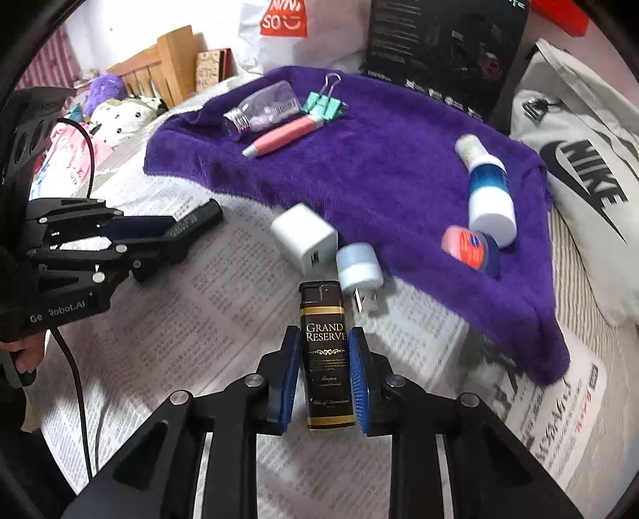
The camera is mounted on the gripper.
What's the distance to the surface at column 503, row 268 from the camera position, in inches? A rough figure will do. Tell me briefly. Along the camera's viewing axis, the surface at column 503, row 268 is 6 in out.
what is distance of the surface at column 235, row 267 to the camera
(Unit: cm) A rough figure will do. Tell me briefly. The camera is separated from the surface at column 235, row 267 by 15 cm.
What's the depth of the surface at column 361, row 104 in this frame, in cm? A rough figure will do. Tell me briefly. The distance between the lens and the surface at column 361, row 104 is 24 cm.
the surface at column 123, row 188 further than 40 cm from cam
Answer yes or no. No.
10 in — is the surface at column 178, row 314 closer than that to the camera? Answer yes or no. Yes.
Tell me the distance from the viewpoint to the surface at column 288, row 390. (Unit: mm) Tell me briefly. The surface at column 288, row 390 is at a depth of 77 mm.
